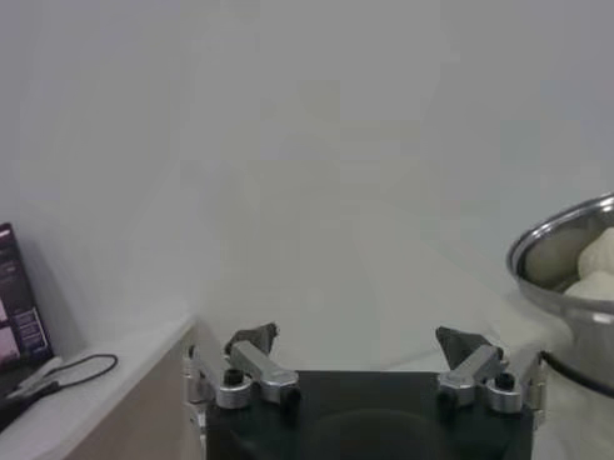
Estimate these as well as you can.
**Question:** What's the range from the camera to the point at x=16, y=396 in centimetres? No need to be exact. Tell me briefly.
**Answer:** Depth: 58 cm.

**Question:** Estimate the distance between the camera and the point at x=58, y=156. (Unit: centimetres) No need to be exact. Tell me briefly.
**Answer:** About 72 cm from the camera.

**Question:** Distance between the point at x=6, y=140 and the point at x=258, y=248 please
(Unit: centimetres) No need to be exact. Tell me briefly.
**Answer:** About 46 cm, straight-line.

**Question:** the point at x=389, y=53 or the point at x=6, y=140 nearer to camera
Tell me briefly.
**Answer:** I'd say the point at x=389, y=53.

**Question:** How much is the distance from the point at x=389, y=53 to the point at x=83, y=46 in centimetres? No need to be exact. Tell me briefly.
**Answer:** They're about 49 cm apart.

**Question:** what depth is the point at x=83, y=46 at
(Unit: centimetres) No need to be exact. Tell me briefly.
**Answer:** Maybe 69 cm.

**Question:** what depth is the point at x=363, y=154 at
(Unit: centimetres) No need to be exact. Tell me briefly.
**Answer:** About 66 cm.

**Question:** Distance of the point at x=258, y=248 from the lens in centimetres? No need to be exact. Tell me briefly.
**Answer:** It's roughly 70 cm from the lens.

